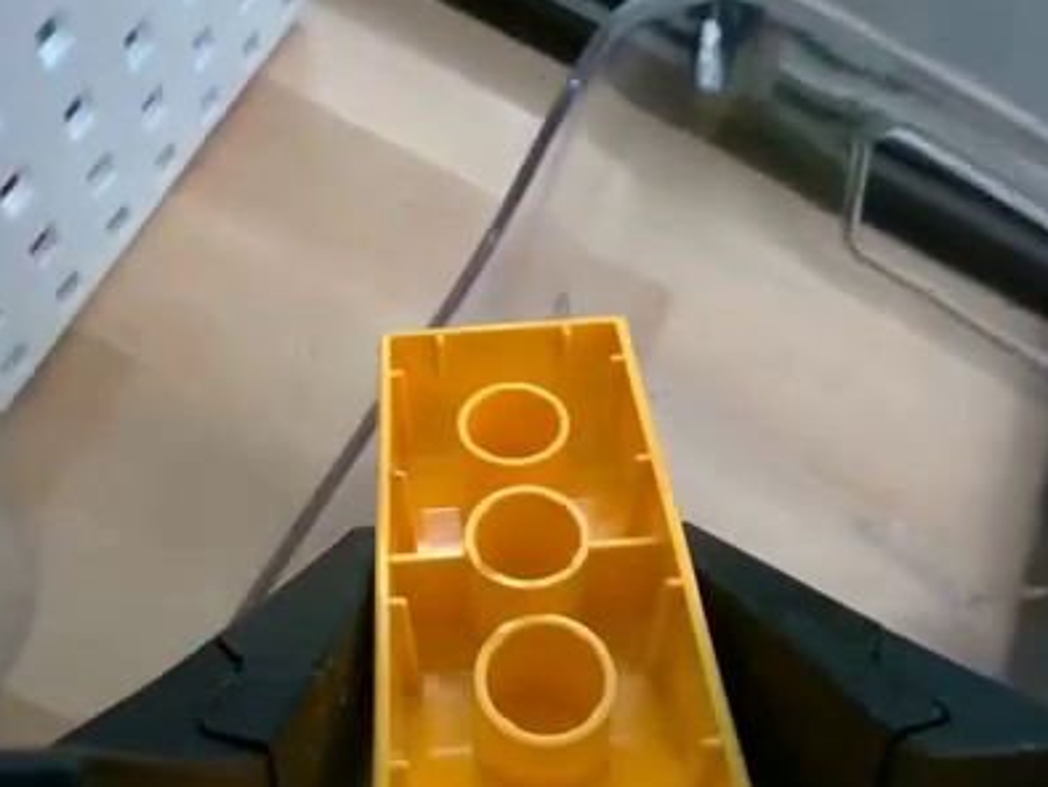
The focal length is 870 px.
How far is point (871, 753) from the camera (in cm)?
6.2
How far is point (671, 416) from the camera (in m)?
0.228
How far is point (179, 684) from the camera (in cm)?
6.7
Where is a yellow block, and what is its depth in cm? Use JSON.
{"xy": [557, 745], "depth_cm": 7.7}
